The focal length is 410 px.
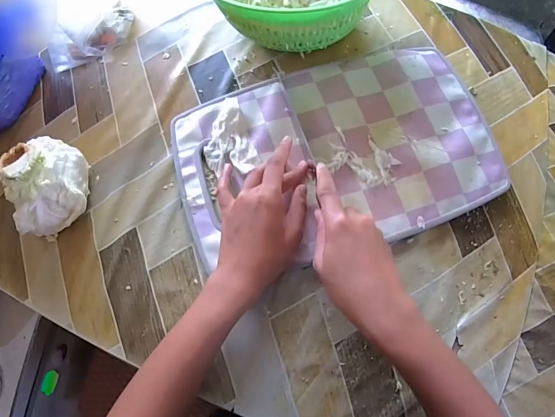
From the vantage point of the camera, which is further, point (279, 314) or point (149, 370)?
point (279, 314)

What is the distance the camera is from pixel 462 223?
412 millimetres

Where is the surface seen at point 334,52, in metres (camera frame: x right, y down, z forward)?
(0.077, -0.200, 0.491)

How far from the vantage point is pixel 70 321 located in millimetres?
401

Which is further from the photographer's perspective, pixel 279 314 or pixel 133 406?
pixel 279 314

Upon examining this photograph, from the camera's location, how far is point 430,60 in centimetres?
46.0

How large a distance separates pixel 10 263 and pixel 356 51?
0.521 meters

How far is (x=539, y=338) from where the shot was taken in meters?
0.368

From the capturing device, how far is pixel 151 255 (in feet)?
1.375

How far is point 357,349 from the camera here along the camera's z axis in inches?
14.86

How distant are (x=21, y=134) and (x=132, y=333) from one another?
13.40 inches

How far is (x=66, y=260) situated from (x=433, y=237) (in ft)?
1.365

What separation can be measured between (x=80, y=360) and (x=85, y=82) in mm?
558

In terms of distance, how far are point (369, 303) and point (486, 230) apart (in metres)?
0.202

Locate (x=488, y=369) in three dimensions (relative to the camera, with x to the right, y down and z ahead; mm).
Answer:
(229, 159, 362)

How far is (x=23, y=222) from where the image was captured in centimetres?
39.3

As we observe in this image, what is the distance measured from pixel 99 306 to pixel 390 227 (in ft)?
1.067

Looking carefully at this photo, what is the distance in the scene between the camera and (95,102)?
498 mm

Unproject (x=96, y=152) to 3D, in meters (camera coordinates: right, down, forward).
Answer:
(-0.224, -0.076, 0.470)

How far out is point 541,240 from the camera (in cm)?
40.4
